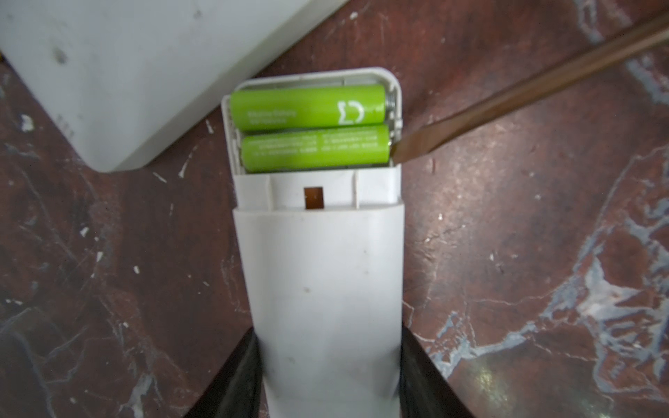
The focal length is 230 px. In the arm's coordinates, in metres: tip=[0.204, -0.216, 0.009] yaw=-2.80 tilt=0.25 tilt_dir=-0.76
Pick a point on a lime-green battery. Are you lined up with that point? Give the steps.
Lime-green battery: pixel (284, 151)
Where the gripper would land: (331, 343)
Error right in the picture: about -0.012 m
Error up in the picture: about 0.071 m
Picture right, in the arm's axes = (cos(yaw), sin(yaw)) = (cos(-2.80), sin(-2.80)) = (-0.942, -0.335)
Picture up, in the arm's axes = (-sin(yaw), cos(yaw)) = (0.335, -0.942)
Move = error right * picture right + error up * picture up = -0.012 * (-0.942, -0.335) + 0.071 * (0.335, -0.942) = (0.035, -0.063) m
Target = tip + move = (0.204, -0.216) + (0.035, -0.063) = (0.239, -0.279) m
Length of the move = sqrt(0.035^2 + (-0.063)^2) = 0.072 m
Lined up (within 0.02 m)? 0.072 >= 0.02, so no
